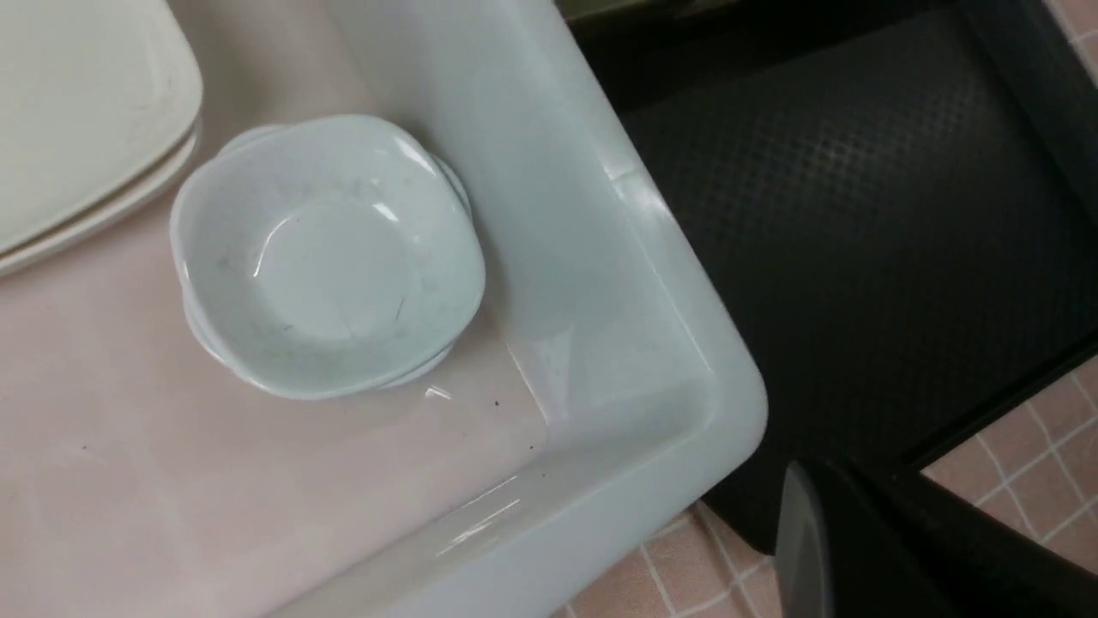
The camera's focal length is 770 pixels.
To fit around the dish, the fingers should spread 12.9 cm.
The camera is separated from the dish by 37.4 cm.
